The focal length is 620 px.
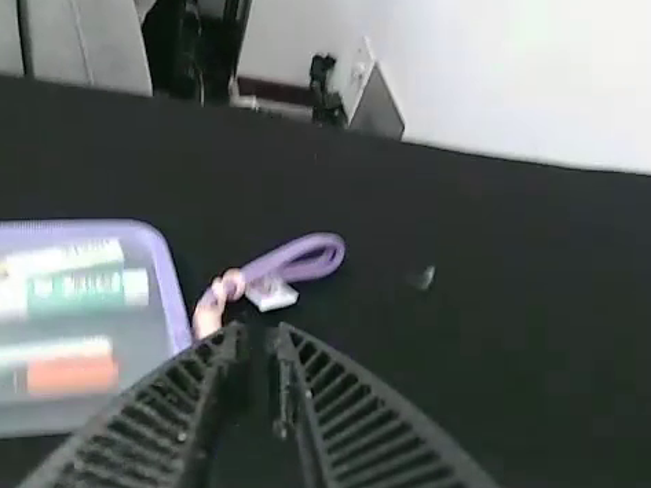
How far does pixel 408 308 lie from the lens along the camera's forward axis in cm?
39.4

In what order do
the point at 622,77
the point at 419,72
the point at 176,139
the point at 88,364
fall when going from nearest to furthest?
the point at 88,364
the point at 176,139
the point at 622,77
the point at 419,72

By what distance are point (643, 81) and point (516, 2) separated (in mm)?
293

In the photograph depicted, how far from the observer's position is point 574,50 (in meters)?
0.77

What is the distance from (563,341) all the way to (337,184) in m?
0.19

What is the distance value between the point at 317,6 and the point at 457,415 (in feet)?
5.18

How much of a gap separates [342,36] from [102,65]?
1067 millimetres

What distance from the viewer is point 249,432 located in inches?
12.30

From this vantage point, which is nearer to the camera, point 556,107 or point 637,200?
point 637,200

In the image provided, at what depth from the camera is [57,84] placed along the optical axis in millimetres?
472

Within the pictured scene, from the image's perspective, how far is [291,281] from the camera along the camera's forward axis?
387 millimetres

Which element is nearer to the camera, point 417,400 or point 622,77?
point 417,400

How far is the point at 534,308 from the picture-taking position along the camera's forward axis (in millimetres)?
421

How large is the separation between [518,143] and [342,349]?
609 millimetres

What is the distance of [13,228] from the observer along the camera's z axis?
36.0cm

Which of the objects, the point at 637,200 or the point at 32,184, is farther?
the point at 637,200

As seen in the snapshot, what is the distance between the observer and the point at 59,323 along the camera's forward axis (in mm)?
331

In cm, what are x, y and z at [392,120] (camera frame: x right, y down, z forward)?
(14.2, -26.2, 131.9)

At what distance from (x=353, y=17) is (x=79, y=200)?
132.7cm

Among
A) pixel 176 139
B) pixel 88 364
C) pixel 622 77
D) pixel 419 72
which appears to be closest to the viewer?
pixel 88 364

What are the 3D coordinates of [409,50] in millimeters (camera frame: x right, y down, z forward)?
(166, -385, 1238)

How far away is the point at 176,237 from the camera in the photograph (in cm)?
39.2

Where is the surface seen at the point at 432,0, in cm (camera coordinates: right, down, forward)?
(19.6, -44.7, 114.7)
